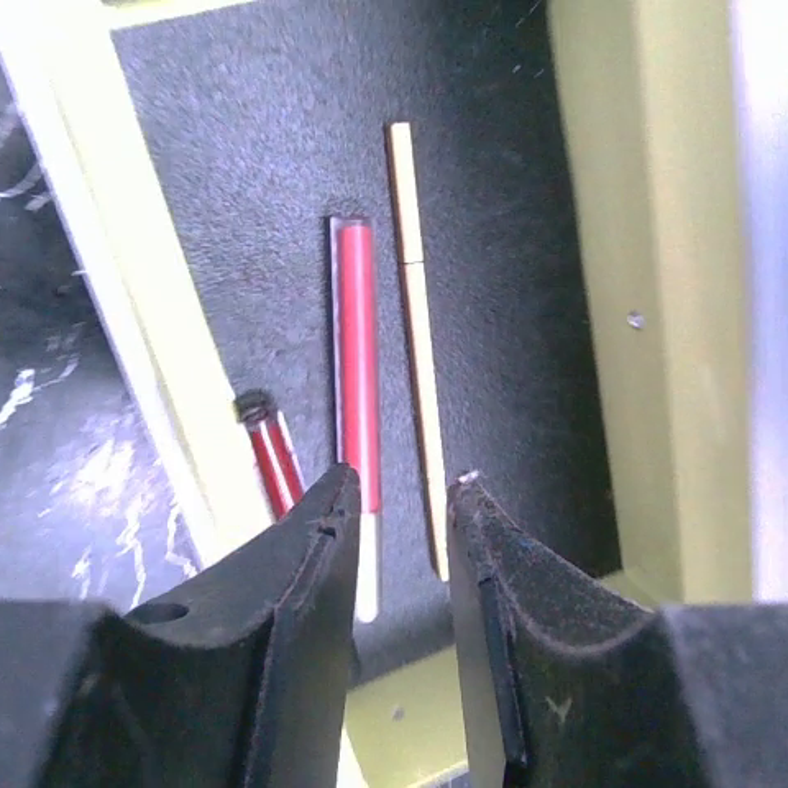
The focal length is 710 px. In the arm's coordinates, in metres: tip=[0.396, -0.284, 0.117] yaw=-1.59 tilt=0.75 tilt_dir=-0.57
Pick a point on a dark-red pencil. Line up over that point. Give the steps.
Dark-red pencil: pixel (355, 353)
Where the gripper would land: (286, 396)
Error right in the image ~ 0.017 m
Error up in the image ~ 0.014 m
Image right, in the arm's axes = (cos(yaw), sin(yaw)) = (cos(-1.59), sin(-1.59)) = (-0.019, -1.000)
Image up, in the arm's axes = (-sin(yaw), cos(yaw)) = (1.000, -0.019)
Move = error right * image right + error up * image up = 0.017 * (-0.019, -1.000) + 0.014 * (1.000, -0.019) = (0.014, -0.017) m
New position = tip + move = (0.396, -0.284) + (0.014, -0.017) = (0.410, -0.301) m
Distance to move = sqrt(0.014**2 + (-0.017)**2) = 0.022 m
Lined up before the move (within 0.02 m)? 0.022 >= 0.02, so no
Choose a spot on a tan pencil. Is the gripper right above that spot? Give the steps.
Tan pencil: pixel (416, 329)
Where the gripper would land: (286, 396)
Error right in the image ~ 0.041 m
Error up in the image ~ 0.019 m
Image right, in the arm's axes = (cos(yaw), sin(yaw)) = (cos(-1.59), sin(-1.59)) = (-0.019, -1.000)
Image up, in the arm's axes = (-sin(yaw), cos(yaw)) = (1.000, -0.019)
Move = error right * image right + error up * image up = 0.041 * (-0.019, -1.000) + 0.019 * (1.000, -0.019) = (0.018, -0.041) m
New position = tip + move = (0.396, -0.284) + (0.018, -0.041) = (0.414, -0.325) m
Distance to move = sqrt(0.018**2 + (-0.041)**2) = 0.045 m
Lined up (within 0.02 m)? 0.045 >= 0.02, so no
